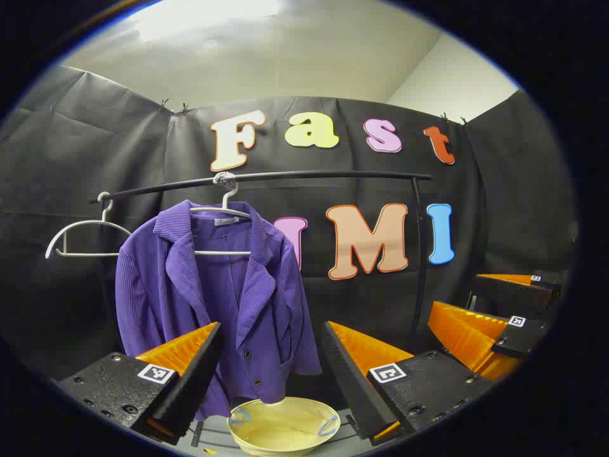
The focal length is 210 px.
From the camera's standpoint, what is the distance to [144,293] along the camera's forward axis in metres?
0.235

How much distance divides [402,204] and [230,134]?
0.803 meters

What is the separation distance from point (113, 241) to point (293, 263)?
61.9 cm

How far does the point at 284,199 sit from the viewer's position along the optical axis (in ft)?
2.435

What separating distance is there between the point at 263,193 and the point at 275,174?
14.44 inches

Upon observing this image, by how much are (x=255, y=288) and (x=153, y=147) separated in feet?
2.852

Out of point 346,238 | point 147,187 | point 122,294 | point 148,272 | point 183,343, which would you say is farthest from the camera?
point 346,238

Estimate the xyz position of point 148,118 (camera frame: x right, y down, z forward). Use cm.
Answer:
(-70.4, -61.2, 61.0)

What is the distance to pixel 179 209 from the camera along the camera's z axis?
30.1cm

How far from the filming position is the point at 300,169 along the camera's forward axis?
2.472ft

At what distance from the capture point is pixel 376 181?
76.2 cm

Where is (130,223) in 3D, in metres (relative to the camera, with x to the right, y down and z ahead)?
(-0.643, -0.025, 0.553)

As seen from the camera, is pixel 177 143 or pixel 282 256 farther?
pixel 177 143

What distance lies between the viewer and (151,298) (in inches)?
9.76

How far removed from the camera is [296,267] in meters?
0.466

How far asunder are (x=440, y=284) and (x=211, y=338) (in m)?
0.910

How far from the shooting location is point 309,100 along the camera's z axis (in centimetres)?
83.1

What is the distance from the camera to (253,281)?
15.30 inches

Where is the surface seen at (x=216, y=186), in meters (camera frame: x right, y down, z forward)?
(-0.360, -0.202, 0.764)

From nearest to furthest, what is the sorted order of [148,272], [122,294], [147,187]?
[122,294], [148,272], [147,187]

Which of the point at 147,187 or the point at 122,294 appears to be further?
the point at 147,187

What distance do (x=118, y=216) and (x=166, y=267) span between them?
1.677ft
